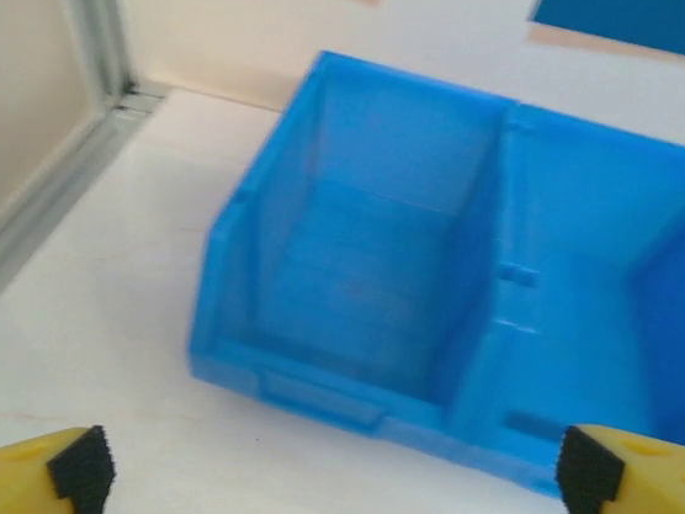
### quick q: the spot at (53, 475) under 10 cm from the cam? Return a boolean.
true

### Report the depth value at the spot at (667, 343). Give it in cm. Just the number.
32.6

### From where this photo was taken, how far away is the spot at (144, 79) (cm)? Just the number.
53.3

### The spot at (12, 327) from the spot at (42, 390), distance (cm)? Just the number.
5.2

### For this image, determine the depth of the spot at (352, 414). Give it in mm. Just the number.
260

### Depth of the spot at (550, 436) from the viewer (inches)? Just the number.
12.0

